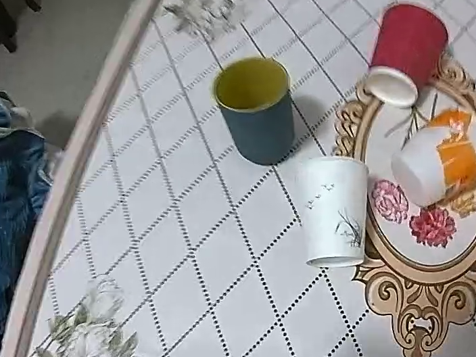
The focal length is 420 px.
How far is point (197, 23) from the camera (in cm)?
56.8
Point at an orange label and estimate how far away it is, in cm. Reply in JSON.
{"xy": [457, 154], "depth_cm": 33.3}
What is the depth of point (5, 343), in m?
0.44
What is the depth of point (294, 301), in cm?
39.0
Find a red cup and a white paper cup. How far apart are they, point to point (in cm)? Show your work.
Red cup: pixel (412, 38), depth: about 39.0 cm
White paper cup: pixel (333, 185), depth: about 35.1 cm
Difference in the image plane: about 21.0 cm
Depth difference = 39.0 - 35.1 = 3.9 cm
Straight-line distance = sqrt(difference in the image plane^2 + depth difference^2) = sqrt(21.0^2 + 3.9^2) = 21.4 cm
